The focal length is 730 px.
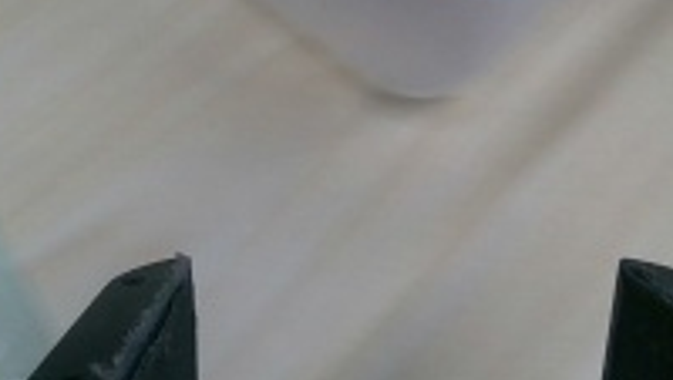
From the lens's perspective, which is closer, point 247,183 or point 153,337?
point 153,337

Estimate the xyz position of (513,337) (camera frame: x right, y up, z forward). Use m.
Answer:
(0.041, -0.035, 0.168)

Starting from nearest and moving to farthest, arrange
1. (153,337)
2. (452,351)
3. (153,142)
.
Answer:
1. (153,337)
2. (452,351)
3. (153,142)

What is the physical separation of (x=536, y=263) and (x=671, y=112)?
6.4cm

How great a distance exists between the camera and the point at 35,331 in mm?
156

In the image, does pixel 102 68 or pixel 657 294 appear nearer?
pixel 657 294

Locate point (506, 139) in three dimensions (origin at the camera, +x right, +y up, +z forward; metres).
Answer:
(0.045, 0.013, 0.194)

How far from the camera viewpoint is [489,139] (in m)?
0.194

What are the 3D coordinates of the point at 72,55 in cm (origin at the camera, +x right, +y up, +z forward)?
(-6.9, 3.5, 19.6)

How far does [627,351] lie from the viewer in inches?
3.25

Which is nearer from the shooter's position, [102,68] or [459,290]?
[459,290]

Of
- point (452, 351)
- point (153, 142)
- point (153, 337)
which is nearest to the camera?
point (153, 337)

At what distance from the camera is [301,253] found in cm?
17.3

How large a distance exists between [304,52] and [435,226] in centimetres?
6.1

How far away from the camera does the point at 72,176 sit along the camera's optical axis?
17.9 centimetres

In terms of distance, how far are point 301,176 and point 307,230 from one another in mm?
15

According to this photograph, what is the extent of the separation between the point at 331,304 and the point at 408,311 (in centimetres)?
1.8

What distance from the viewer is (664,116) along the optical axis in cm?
20.2

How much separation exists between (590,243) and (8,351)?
137mm

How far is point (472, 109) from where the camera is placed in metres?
0.198

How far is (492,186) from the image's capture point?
187 millimetres

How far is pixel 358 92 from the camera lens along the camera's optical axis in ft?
0.648

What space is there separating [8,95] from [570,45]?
15.2cm
